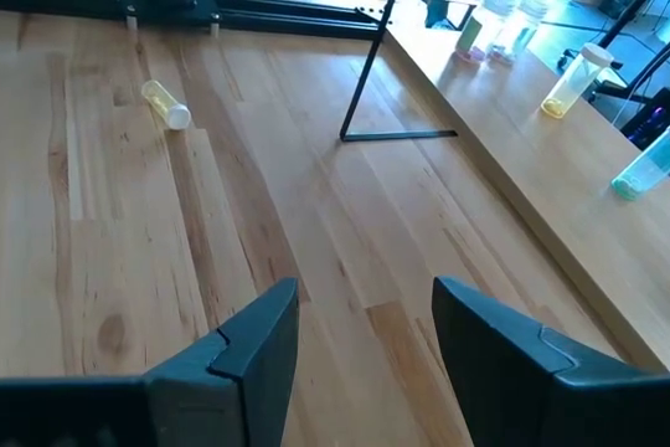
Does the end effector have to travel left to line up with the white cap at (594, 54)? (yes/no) No.
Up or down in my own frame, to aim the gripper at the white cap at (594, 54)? Go up.
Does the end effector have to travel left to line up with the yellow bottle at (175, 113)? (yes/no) Yes.
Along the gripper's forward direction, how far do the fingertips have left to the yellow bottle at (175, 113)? Around 13.5 inches to go.
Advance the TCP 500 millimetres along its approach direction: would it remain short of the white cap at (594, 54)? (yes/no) No.
